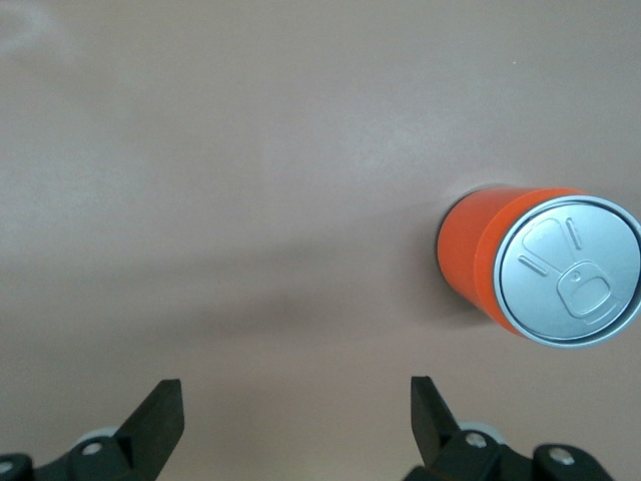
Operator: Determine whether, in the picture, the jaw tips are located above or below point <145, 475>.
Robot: The jaw tips appear above point <145, 475> in the picture.
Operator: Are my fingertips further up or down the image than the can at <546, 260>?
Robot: In the image, the fingertips appear further down.
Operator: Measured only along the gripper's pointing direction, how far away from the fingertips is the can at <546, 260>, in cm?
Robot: That'd be 24 centimetres.
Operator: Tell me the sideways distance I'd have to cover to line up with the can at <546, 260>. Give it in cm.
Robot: Should be 25 centimetres right.
